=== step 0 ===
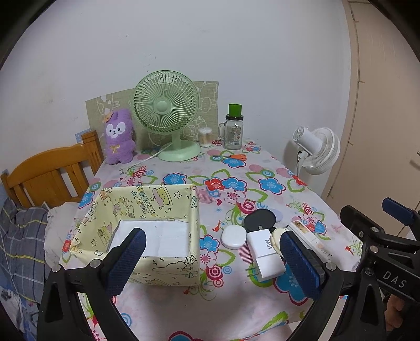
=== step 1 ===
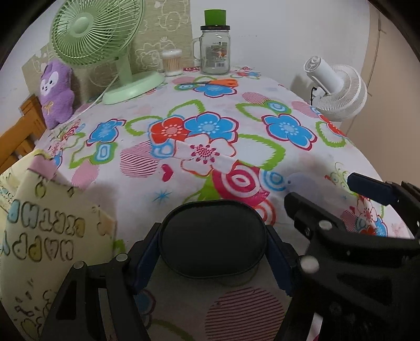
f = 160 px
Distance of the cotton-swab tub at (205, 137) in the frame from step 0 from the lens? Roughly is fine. 66 centimetres
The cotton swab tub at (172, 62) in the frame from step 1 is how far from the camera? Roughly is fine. 33 centimetres
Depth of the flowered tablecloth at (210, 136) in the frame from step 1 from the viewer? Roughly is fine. 19 centimetres
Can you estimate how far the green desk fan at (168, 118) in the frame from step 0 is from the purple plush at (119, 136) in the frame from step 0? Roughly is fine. 23 centimetres
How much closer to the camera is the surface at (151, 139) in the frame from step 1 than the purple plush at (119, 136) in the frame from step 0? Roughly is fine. 34 centimetres
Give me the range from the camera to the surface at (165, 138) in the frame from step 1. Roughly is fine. 19 centimetres
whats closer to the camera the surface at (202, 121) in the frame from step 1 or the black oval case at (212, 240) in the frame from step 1 the black oval case at (212, 240) in the frame from step 1
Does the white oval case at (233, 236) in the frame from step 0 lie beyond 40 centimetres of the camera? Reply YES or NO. NO
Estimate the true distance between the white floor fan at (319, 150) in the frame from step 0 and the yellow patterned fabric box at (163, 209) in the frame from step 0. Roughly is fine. 81 centimetres
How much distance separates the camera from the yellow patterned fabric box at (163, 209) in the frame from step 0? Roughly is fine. 31 centimetres
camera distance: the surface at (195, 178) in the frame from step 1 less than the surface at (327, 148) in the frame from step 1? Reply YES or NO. YES
